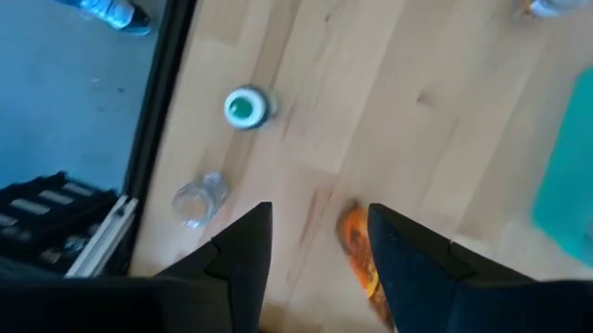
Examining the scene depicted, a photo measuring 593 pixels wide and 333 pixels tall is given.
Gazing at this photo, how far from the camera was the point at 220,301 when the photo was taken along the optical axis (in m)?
0.053

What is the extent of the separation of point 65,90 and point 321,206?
4.061 ft

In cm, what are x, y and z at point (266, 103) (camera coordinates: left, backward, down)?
(2.3, -23.0, -4.8)

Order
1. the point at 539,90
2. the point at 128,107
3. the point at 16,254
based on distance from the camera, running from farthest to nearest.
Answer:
1. the point at 128,107
2. the point at 16,254
3. the point at 539,90

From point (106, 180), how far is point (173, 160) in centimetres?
105.8

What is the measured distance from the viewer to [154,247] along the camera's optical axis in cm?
34.9

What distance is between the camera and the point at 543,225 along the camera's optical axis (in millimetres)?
300

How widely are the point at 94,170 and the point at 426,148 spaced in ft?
4.156

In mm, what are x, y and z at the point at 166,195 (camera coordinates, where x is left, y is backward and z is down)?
(144, -336, 33)

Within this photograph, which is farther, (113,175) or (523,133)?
(113,175)

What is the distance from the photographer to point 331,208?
0.329 metres

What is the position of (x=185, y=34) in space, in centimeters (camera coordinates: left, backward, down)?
(11.2, -30.3, -13.3)

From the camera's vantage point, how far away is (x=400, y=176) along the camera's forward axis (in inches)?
12.57

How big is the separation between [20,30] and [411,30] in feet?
4.655

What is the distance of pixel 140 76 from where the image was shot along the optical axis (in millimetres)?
1105

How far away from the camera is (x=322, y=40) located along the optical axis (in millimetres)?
296

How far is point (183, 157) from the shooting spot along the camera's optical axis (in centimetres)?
32.6

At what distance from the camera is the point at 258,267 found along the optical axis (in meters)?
0.082

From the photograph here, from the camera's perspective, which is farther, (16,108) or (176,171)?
(16,108)

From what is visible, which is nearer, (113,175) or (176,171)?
(176,171)

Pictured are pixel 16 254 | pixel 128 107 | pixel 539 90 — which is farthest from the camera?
pixel 128 107

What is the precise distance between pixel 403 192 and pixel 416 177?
0.068ft

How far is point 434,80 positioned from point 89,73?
1239 mm
